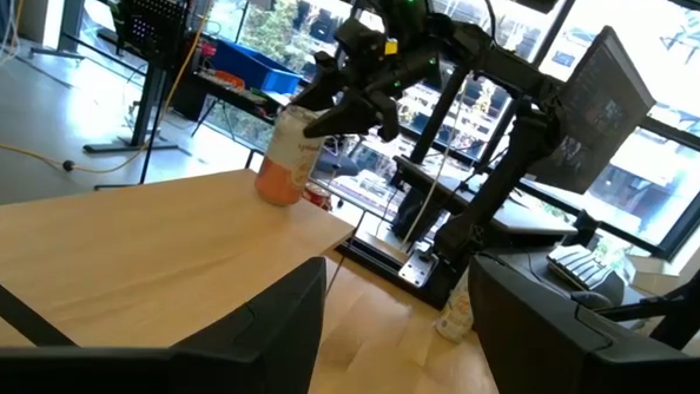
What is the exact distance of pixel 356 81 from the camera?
0.482 meters

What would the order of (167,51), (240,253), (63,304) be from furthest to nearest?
(167,51) → (240,253) → (63,304)

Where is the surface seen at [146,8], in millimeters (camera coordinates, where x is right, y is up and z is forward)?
(-1194, 1105, 2282)

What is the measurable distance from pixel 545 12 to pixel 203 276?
12.057ft

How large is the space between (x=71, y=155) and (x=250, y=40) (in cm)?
189.9

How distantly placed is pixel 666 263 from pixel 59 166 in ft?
14.846

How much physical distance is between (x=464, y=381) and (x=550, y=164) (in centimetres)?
69.9

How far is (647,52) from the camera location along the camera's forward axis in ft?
9.851

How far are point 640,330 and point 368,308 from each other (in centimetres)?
48.4

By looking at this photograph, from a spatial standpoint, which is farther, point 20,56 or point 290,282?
point 20,56

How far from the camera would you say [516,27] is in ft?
10.619

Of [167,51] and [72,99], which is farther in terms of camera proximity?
[72,99]

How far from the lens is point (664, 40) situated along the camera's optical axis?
2.950 metres

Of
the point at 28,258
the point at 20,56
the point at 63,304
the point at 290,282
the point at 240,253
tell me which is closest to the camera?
the point at 290,282

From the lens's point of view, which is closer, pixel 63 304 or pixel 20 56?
pixel 63 304

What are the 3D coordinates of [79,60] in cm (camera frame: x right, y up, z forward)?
(-277.9, 139.9, 399.3)

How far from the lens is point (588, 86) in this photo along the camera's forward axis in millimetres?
894

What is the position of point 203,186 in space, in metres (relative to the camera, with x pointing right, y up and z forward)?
(-0.179, 0.012, 0.472)

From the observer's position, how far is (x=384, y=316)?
2.115 ft

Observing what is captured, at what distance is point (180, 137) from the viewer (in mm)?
3536

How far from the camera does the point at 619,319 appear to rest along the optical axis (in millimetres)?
625

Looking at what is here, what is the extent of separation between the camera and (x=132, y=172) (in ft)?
8.410

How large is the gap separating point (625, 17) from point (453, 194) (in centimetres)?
308.4
